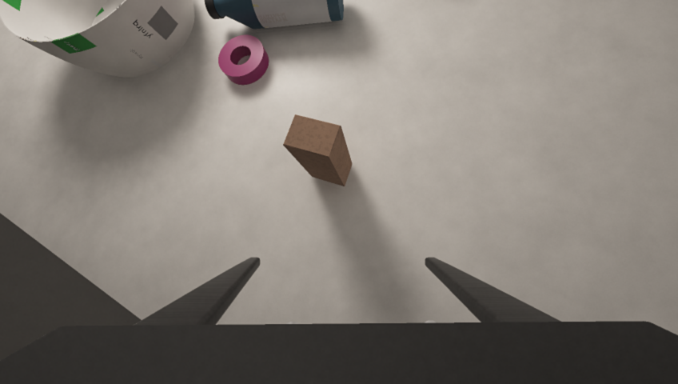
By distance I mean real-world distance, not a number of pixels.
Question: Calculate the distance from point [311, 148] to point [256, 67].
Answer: ~21.2 centimetres

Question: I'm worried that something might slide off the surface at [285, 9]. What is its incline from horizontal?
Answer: ~73°

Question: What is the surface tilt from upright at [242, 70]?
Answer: ~90°

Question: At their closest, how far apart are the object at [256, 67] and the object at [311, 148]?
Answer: ~15.5 centimetres

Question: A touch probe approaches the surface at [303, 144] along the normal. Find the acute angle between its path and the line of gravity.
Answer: ~1°

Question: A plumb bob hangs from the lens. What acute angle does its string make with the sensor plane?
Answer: ~75°

